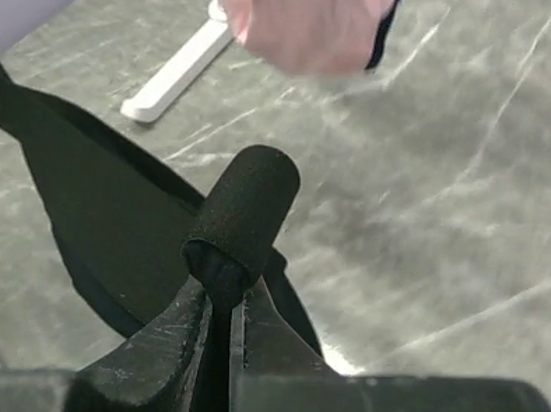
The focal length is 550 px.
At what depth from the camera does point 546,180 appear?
1.510ft

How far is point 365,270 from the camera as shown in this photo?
44.8cm

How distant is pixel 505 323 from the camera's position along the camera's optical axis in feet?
1.320

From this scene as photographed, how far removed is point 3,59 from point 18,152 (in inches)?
7.63

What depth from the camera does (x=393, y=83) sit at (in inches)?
21.87

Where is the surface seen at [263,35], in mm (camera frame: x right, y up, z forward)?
(-8, 113, 365)

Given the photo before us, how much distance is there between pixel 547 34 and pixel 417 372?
367 millimetres

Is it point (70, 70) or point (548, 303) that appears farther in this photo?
point (70, 70)

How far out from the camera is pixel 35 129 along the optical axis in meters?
0.298

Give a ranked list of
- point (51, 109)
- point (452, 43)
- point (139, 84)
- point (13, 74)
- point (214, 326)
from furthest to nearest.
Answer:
1. point (13, 74)
2. point (139, 84)
3. point (452, 43)
4. point (51, 109)
5. point (214, 326)

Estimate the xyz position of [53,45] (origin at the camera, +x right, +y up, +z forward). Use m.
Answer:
(-0.298, 0.216, 0.722)

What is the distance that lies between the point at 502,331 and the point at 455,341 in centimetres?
3.4

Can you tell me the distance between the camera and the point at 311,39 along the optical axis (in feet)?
1.208

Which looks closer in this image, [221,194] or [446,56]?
[221,194]

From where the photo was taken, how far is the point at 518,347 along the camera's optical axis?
1.284ft

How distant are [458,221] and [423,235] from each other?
31 millimetres

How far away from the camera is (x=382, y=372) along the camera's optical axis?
40.0cm

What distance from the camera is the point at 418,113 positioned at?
527 millimetres

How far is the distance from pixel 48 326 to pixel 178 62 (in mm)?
314

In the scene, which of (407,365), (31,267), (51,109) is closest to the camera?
(51,109)

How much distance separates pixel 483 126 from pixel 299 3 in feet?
0.799

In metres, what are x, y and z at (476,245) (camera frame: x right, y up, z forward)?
(0.158, -0.031, 0.441)

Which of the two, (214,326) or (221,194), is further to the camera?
(221,194)
